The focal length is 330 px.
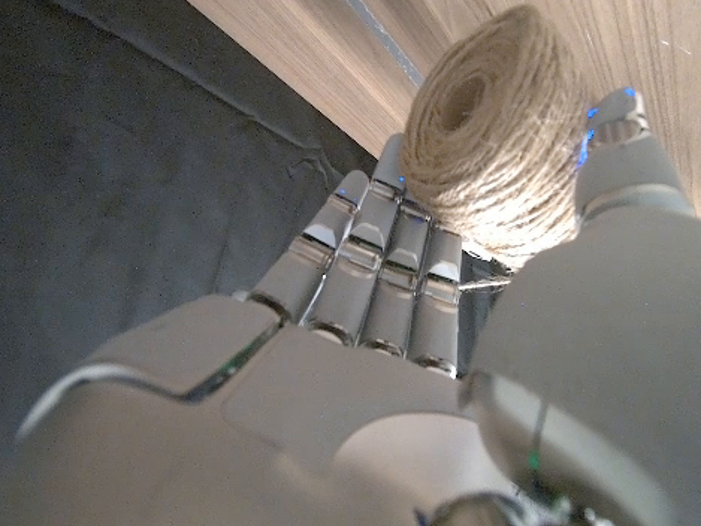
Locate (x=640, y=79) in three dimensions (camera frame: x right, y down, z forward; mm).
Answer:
(248, -145, 251)

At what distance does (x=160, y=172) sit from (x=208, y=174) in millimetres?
59

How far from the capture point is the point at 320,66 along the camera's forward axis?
0.482 meters

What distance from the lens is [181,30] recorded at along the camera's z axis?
0.494 metres

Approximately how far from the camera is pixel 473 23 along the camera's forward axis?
0.946 ft

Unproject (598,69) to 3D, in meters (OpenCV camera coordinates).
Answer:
(0.217, -0.157, 0.263)

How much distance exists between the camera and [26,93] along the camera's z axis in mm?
439

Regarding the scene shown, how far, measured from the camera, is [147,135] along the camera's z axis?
496mm

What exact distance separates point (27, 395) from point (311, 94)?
0.545 metres

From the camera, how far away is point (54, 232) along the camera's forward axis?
472 millimetres

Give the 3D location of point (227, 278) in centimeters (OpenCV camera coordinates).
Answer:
(-19.4, 2.4, 58.2)

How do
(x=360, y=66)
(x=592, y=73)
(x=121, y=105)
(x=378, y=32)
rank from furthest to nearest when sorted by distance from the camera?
(x=121, y=105), (x=360, y=66), (x=378, y=32), (x=592, y=73)

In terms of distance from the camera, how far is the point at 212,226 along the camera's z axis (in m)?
0.556

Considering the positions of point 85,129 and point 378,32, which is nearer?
point 378,32

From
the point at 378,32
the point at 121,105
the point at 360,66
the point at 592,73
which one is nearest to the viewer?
the point at 592,73

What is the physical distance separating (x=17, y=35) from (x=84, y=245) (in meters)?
0.217

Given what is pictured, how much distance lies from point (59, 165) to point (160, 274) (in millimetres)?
161

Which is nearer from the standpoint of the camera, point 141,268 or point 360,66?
point 360,66

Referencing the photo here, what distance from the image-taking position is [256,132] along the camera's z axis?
56.3 cm

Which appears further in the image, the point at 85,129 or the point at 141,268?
the point at 141,268

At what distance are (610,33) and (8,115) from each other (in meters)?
0.607

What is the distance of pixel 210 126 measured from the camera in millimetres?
530

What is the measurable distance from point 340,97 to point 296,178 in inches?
5.78
